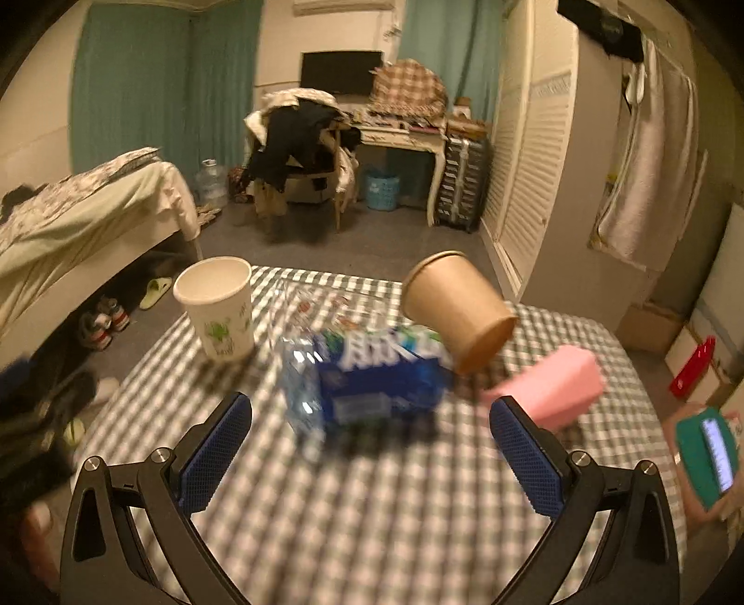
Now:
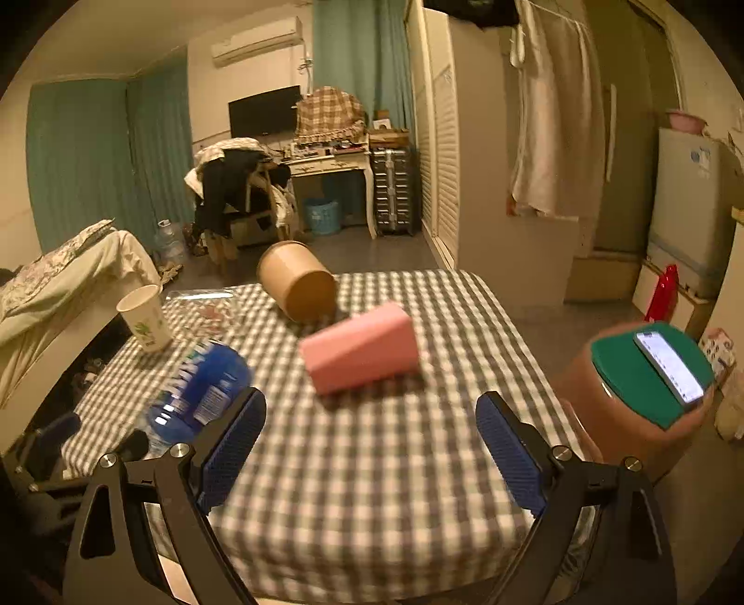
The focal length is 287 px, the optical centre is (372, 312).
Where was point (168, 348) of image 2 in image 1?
[252, 362]
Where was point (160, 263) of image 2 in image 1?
[198, 203]
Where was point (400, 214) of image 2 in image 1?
[462, 208]
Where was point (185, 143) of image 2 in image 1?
[246, 85]
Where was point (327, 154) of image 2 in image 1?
[401, 128]
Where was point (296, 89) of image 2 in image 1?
[378, 54]
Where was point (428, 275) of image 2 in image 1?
[575, 324]
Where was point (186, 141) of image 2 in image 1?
[248, 83]
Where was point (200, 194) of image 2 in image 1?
[262, 140]
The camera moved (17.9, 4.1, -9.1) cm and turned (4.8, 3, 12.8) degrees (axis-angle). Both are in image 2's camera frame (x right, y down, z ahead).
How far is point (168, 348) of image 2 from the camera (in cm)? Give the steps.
In image 1: (252, 362)
Lens distortion: too large to triangulate
Estimated depth ≈ 32.8 cm
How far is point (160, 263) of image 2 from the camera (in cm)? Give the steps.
In image 1: (198, 203)
Lens distortion: too large to triangulate
Estimated depth ≈ 213.5 cm
